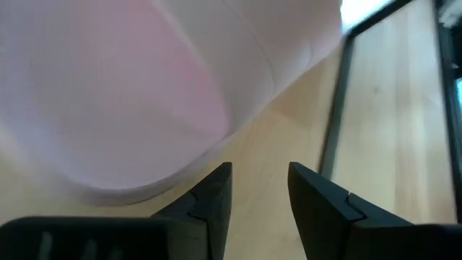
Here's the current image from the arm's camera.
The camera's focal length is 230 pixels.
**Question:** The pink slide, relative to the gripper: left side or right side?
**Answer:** Left

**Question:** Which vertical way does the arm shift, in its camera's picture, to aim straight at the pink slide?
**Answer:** Up

